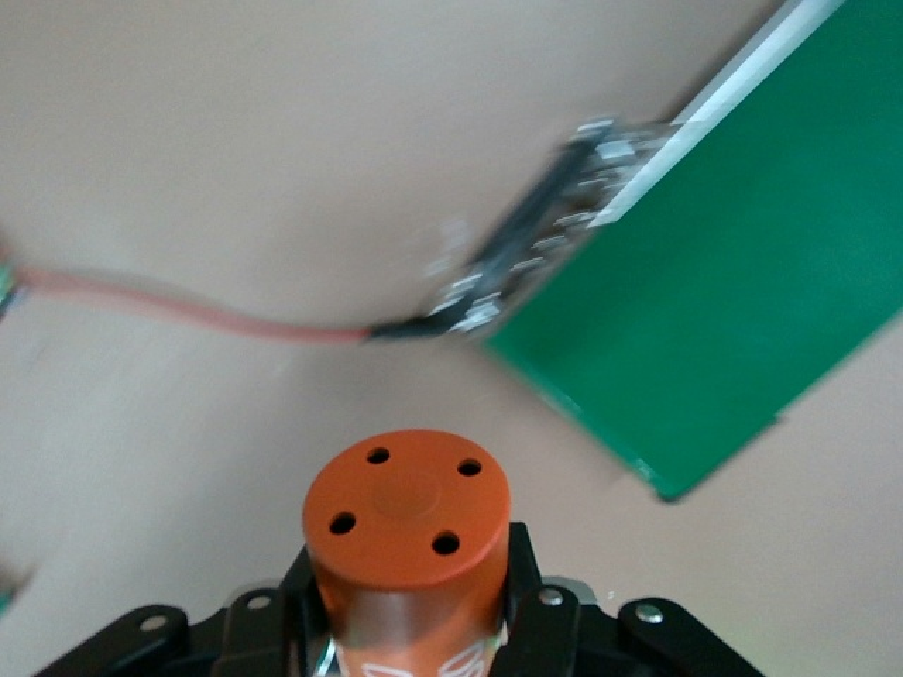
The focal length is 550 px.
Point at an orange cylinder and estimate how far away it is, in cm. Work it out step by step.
Location: (409, 511)
Edges: (311, 553), (507, 553)
Span in pixels = 507 − 311 = 196 px
True span ≈ 4.0 cm
Distance = focal length × true span / span in pixels = 550 × 4.0 / 196 = 11.2 cm
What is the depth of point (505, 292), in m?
0.258
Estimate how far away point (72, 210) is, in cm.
29.1
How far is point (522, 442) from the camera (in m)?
0.365
